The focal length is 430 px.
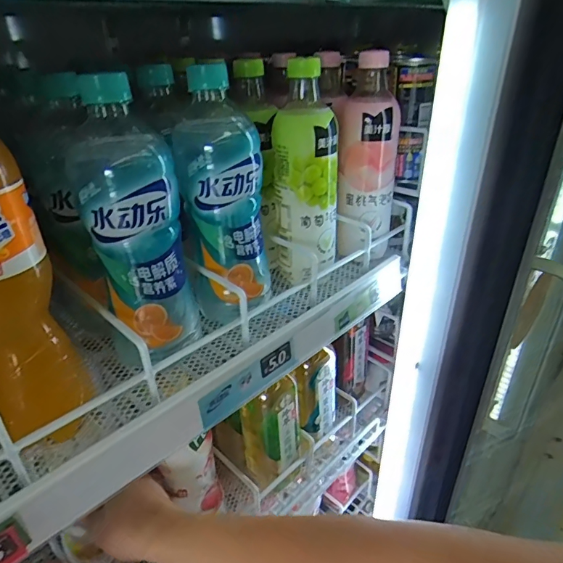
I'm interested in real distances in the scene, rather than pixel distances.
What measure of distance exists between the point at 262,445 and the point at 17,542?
28.0 cm

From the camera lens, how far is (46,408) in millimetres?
286

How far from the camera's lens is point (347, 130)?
1.461ft

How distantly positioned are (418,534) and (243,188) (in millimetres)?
274

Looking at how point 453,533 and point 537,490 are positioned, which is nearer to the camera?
point 453,533

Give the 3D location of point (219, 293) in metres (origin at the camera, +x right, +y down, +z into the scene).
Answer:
(-0.055, 0.011, 0.382)

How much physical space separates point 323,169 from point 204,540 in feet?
1.064

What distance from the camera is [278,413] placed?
0.474 meters

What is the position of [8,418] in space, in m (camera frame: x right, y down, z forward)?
(-0.170, 0.085, 0.269)

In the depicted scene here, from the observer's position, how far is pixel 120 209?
0.281m

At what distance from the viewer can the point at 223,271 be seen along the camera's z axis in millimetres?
370

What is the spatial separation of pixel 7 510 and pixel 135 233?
0.570 feet

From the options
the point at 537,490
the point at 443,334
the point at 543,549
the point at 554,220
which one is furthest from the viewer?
the point at 537,490

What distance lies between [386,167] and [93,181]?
0.306 m

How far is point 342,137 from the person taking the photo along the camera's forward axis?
44.9 cm

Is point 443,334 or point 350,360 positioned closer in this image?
point 443,334

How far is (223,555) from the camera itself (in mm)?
321

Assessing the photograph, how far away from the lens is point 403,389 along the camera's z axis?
568mm

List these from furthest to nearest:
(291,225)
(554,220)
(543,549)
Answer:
1. (554,220)
2. (291,225)
3. (543,549)

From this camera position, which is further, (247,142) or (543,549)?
(247,142)

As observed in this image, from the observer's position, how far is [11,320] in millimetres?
258

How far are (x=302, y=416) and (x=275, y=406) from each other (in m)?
0.087

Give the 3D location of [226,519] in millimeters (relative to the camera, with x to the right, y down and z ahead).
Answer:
(-43, 186, 338)
